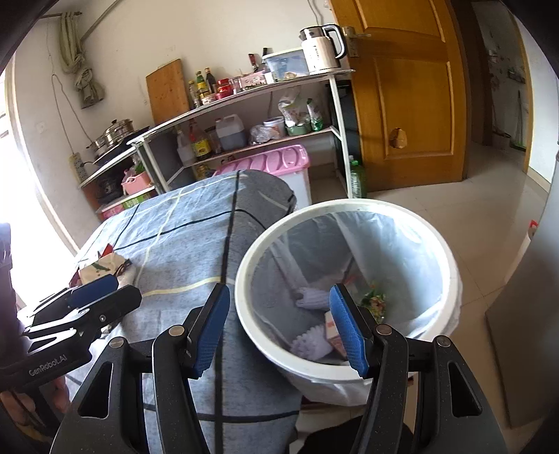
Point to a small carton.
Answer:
(332, 333)

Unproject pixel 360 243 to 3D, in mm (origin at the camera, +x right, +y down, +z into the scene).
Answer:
(125, 13, 312)

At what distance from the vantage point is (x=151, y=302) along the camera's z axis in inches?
9.38

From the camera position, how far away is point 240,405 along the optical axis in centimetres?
14.0

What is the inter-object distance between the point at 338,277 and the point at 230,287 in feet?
0.678

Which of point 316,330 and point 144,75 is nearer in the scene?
point 316,330

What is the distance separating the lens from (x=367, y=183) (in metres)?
1.185

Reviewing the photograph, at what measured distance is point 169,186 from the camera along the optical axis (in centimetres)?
114.8

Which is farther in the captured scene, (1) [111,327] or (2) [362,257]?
(2) [362,257]

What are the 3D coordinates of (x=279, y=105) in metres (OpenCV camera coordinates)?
(0.007, -0.690, 1.002)

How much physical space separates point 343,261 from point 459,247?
0.827 meters

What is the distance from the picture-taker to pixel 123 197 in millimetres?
1160

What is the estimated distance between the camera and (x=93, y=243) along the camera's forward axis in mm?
475

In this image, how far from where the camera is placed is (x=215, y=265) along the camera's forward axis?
262mm

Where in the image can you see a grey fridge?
[524,314]

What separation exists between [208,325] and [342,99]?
4.357 feet

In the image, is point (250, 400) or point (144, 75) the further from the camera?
point (144, 75)

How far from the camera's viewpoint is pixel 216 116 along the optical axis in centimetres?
119.2

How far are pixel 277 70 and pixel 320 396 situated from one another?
1.268 m
